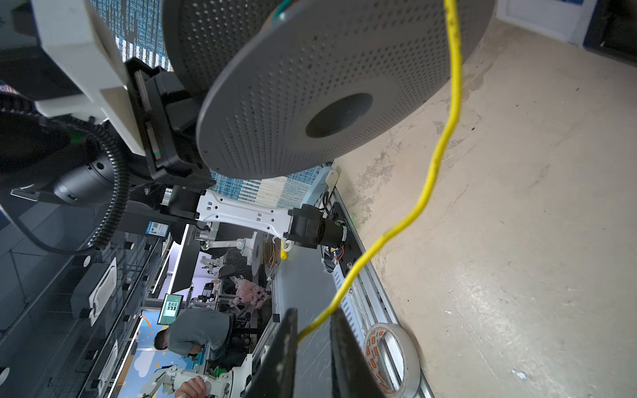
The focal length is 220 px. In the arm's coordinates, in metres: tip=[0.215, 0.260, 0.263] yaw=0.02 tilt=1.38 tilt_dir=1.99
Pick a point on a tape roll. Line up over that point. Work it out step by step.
Tape roll: pixel (376, 347)
Where the gripper would land: (583, 349)
Error right in the picture ≈ -0.255 m
Error up in the picture ≈ 0.024 m
Picture right, in the arm's axes = (cos(yaw), sin(yaw)) = (cos(0.02), sin(0.02)) = (1.000, 0.020)
Picture up, in the arm's axes = (-sin(yaw), cos(yaw)) = (-0.020, 1.000)
Move = error right * picture right + error up * picture up = -0.255 * (1.000, 0.020) + 0.024 * (-0.020, 1.000) = (-0.255, 0.019) m
Goal = tip + move = (0.215, 0.260) + (-0.255, 0.019) = (-0.040, 0.279) m
Distance to move = sqrt((-0.255)^2 + 0.019^2) = 0.256 m
Already lined up (within 0.02 m)? 0.256 >= 0.02, so no
